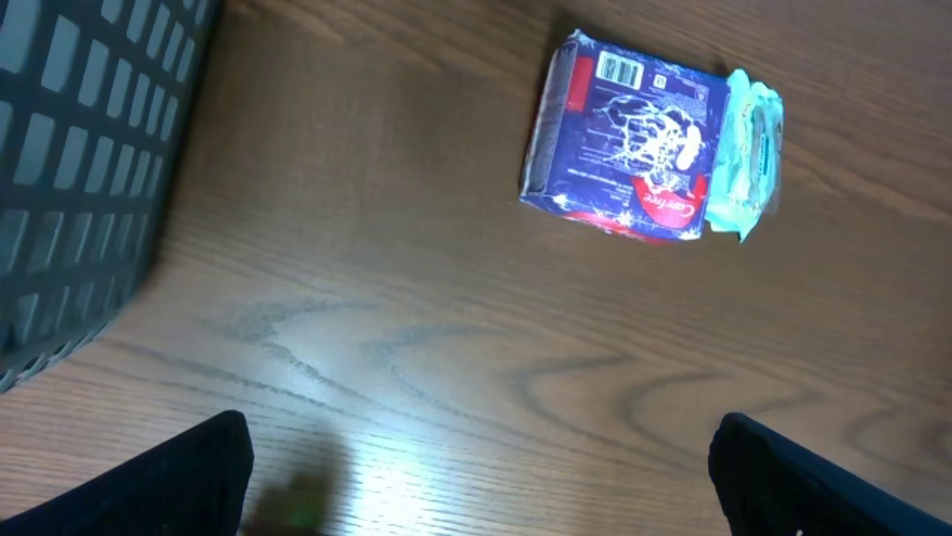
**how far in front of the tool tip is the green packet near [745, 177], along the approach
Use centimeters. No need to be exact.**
29 centimeters

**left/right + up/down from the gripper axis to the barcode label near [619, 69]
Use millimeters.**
95 millimeters right, 50 millimeters up

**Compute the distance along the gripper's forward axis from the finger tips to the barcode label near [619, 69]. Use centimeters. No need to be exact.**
28 centimeters

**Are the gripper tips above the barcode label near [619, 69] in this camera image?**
no

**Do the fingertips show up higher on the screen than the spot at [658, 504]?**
yes

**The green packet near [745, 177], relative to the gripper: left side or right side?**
right

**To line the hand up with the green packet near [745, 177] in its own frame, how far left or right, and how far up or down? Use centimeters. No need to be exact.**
20 centimeters right, 3 centimeters down

